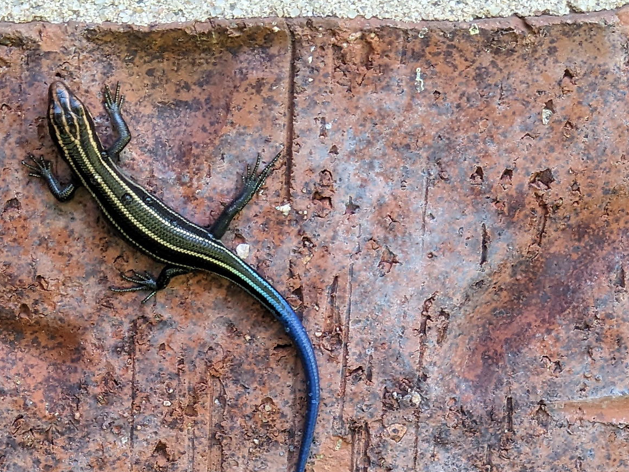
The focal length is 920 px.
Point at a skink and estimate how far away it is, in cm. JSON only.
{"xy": [165, 229], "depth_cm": 11.4}
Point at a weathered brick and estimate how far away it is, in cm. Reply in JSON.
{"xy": [193, 382], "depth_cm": 11.1}
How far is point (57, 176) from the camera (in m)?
0.110
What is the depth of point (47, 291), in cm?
10.9
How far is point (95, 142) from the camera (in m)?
0.109
